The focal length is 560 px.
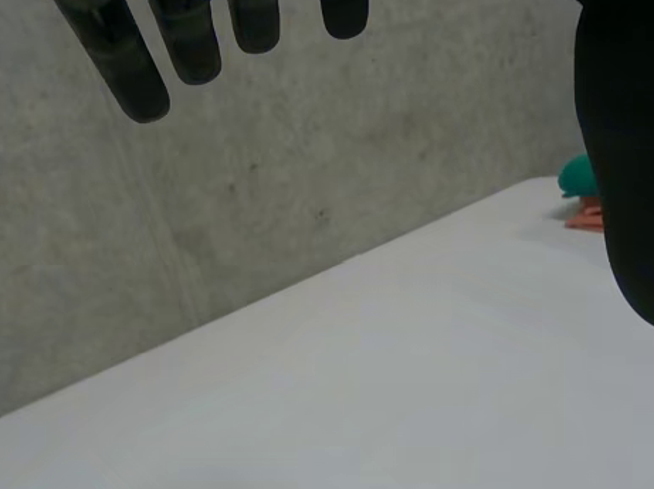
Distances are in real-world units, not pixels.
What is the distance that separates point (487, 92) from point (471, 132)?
0.244ft

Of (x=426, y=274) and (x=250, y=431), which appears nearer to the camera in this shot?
(x=250, y=431)

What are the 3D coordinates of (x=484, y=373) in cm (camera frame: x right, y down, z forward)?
(12.4, 10.1, 43.0)

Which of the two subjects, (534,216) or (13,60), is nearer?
(13,60)

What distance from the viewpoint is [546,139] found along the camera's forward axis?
1007 millimetres

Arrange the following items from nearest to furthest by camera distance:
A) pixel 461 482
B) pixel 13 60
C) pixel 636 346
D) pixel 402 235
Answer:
pixel 461 482 → pixel 636 346 → pixel 13 60 → pixel 402 235

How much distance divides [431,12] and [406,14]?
5.0 centimetres

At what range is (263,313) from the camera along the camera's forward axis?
694mm

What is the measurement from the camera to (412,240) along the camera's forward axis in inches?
32.34

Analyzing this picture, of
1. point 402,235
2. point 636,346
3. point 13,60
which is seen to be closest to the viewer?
point 636,346

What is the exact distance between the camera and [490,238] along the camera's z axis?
728mm

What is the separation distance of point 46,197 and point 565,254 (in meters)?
0.571

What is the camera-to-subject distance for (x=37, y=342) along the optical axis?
2.062 ft

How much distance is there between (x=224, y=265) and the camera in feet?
2.384

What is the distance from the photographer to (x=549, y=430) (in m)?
0.349

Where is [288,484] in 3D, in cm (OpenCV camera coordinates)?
(-2.5, 16.0, 37.2)

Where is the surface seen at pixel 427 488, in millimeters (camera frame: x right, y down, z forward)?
(61, 148, 333)

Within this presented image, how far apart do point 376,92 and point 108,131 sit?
37.3 centimetres

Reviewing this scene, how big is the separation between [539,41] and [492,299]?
627 mm

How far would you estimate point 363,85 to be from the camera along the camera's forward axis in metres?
0.798

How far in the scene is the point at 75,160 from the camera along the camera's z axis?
626 mm

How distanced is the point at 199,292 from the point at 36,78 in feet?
0.978

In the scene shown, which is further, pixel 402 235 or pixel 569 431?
pixel 402 235
